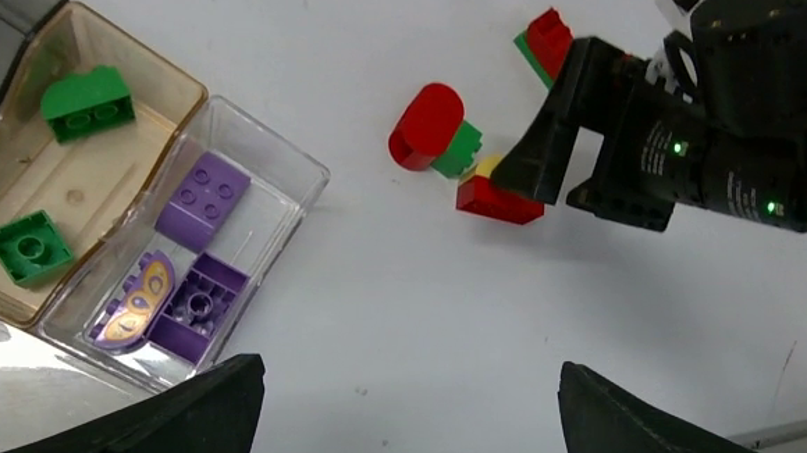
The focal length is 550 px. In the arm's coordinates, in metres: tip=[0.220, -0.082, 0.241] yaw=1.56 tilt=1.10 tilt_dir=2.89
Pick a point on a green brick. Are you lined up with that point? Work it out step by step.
Green brick: pixel (29, 248)
Going straight down, the gripper lands at: (272, 388)
Error right in the picture ≈ -0.141 m
Error up in the picture ≈ 0.075 m
Picture right, in the arm's axes = (cos(yaw), sin(yaw)) = (cos(1.56), sin(1.56)) = (0.011, 1.000)
Picture up, in the arm's axes = (-sin(yaw), cos(yaw)) = (-1.000, 0.011)
Move = error right × picture right + error up × picture up = -0.141 × (0.011, 1.000) + 0.075 × (-1.000, 0.011) = (-0.077, -0.140) m
New position = tip + move = (0.220, -0.082) + (-0.077, -0.140) = (0.143, -0.222) m
Length of the move = √((-0.077)² + (-0.140)²) = 0.160 m
Lined up (within 0.02 m)? 0.160 ≥ 0.02, so no
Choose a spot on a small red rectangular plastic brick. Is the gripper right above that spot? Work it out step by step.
Small red rectangular plastic brick: pixel (548, 36)
Going straight down, the gripper lands at: (272, 388)
Error right in the picture ≈ 0.208 m
Error up in the picture ≈ 0.299 m
Picture right, in the arm's axes = (cos(yaw), sin(yaw)) = (cos(1.56), sin(1.56)) = (0.011, 1.000)
Picture up, in the arm's axes = (-sin(yaw), cos(yaw)) = (-1.000, 0.011)
Move = error right × picture right + error up × picture up = 0.208 × (0.011, 1.000) + 0.299 × (-1.000, 0.011) = (-0.297, 0.211) m
New position = tip + move = (0.220, -0.082) + (-0.297, 0.211) = (-0.077, 0.129) m
Length of the move = √((-0.297)² + 0.211²) = 0.364 m
Lined up (within 0.02 m)? 0.364 ≥ 0.02, so no
